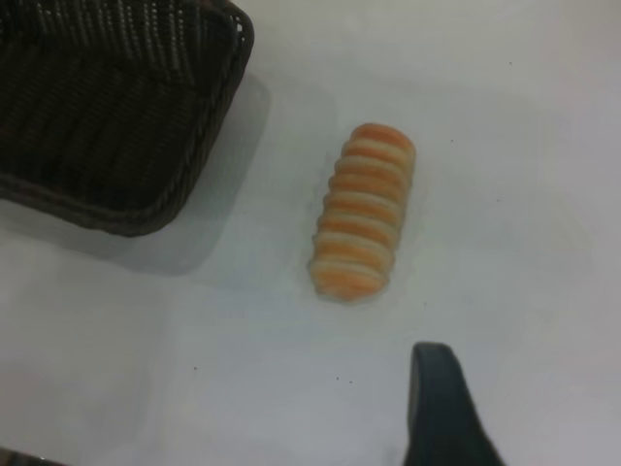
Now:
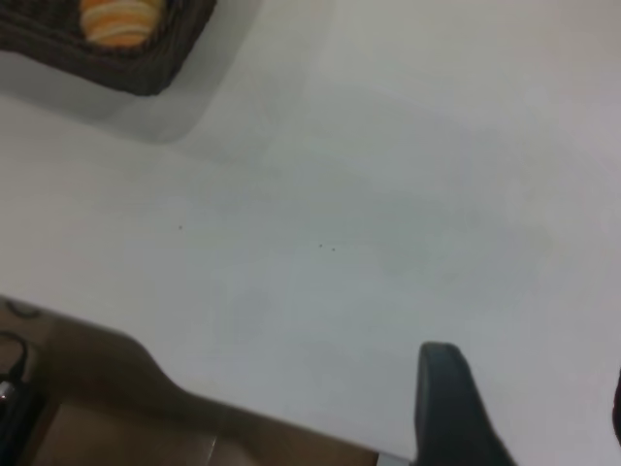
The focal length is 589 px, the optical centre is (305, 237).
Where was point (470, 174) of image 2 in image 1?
[486, 288]
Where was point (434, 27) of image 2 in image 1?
[439, 129]
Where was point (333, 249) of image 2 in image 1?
[351, 382]
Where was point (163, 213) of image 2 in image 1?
[179, 354]
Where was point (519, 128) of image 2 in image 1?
[534, 234]
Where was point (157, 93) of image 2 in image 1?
[166, 226]
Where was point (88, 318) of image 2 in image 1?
out of view
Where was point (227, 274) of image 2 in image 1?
[246, 417]
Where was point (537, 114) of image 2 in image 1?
[552, 216]
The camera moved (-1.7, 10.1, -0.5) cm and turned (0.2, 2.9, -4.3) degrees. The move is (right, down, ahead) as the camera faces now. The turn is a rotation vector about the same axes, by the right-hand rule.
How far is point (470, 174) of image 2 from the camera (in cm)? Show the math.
In image 1: (486, 288)
Lens distortion: small
With the camera's turn undone = (486, 288) rotated by (-0.2, -2.9, 4.3) degrees = (450, 301)
Shift in y = 301 - 174 = 127 px
Pixels from centre = 301 - 237 = 64 px
Depth = (focal length * move down - pixels from centre * move ahead) / shift = (589 * 10.1 - 64 * (-0.5)) / 127 = (5948.9 - (-32)) / 127 = 5980.9 / 127 = 47.1 cm
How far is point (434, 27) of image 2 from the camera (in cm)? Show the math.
In image 1: (439, 129)
Lens distortion: small
With the camera's turn undone = (439, 129) rotated by (-0.2, -2.9, 4.3) degrees = (415, 141)
Shift in y = 141 - 27 = 114 px
Pixels from centre = 141 - 237 = -96 px
Depth = (focal length * move down - pixels from centre * move ahead) / shift = (589 * 10.1 - (-96) * (-0.5)) / 114 = (5948.9 - 48) / 114 = 5900.9 / 114 = 51.8 cm
